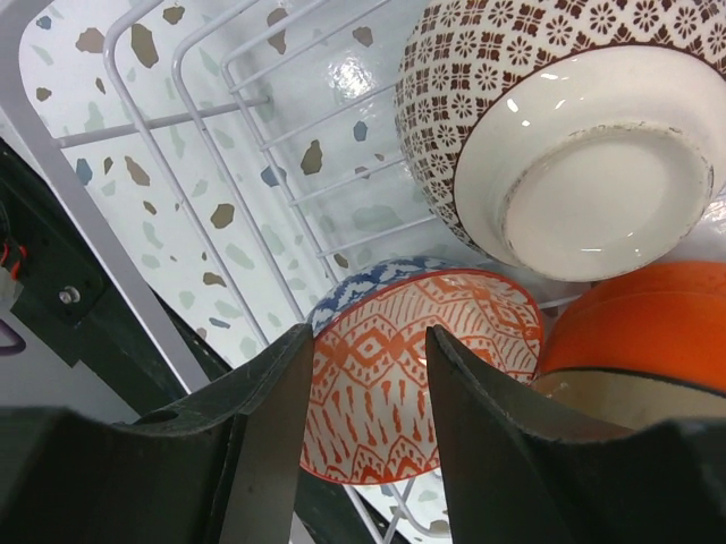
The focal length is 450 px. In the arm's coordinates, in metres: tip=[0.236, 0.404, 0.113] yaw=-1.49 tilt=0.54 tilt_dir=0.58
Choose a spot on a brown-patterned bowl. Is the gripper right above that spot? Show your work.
Brown-patterned bowl: at (560, 124)
Spot straight below the gripper: (422, 239)
Gap right in the picture ≈ 0.050 m
Gap up in the picture ≈ 0.067 m
Picture right, in the arm's axes = (cos(yaw), sin(yaw)) = (cos(-1.49), sin(-1.49)) = (0.081, -0.997)
Picture up, in the arm's axes = (-sin(yaw), cos(yaw)) = (0.997, 0.081)
Move = gap right · picture right + gap up · picture up = 0.050 · (0.081, -0.997) + 0.067 · (0.997, 0.081) = (0.071, -0.044) m
Goal = tip + move = (0.236, 0.404) + (0.071, -0.044) = (0.307, 0.360) m
Distance to move = √(0.071² + (-0.044)²) = 0.084 m
Lined up (within 0.02 m)? 0.084 ≥ 0.02, so no
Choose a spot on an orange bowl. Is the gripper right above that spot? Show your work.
Orange bowl: at (669, 334)
Spot straight below the gripper: (422, 239)
Gap right in the picture ≈ 0.101 m
Gap up in the picture ≈ -0.005 m
Picture right, in the arm's axes = (cos(yaw), sin(yaw)) = (cos(-1.49), sin(-1.49)) = (0.081, -0.997)
Picture up, in the arm's axes = (-sin(yaw), cos(yaw)) = (0.997, 0.081)
Move = gap right · picture right + gap up · picture up = 0.101 · (0.081, -0.997) + (-0.005) · (0.997, 0.081) = (0.003, -0.101) m
Goal = tip + move = (0.236, 0.404) + (0.003, -0.101) = (0.239, 0.303) m
Distance to move = √(0.003² + (-0.101)²) = 0.101 m
Lined up (within 0.02 m)? 0.101 ≥ 0.02, so no
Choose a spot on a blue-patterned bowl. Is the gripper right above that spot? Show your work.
Blue-patterned bowl: at (374, 278)
Spot straight below the gripper: (422, 239)
Gap right in the picture ≈ -0.005 m
Gap up in the picture ≈ 0.007 m, ignoring height (the point only appears below the landing spot because of the viewpoint)
Picture right, in the arm's axes = (cos(yaw), sin(yaw)) = (cos(-1.49), sin(-1.49)) = (0.081, -0.997)
Picture up, in the arm's axes = (-sin(yaw), cos(yaw)) = (0.997, 0.081)
Move = gap right · picture right + gap up · picture up = -0.005 · (0.081, -0.997) + 0.007 · (0.997, 0.081) = (0.007, 0.006) m
Goal = tip + move = (0.236, 0.404) + (0.007, 0.006) = (0.243, 0.410) m
Distance to move = √(0.007² + 0.006²) = 0.009 m
Lined up (within 0.02 m)? 0.009 < 0.02, so yes
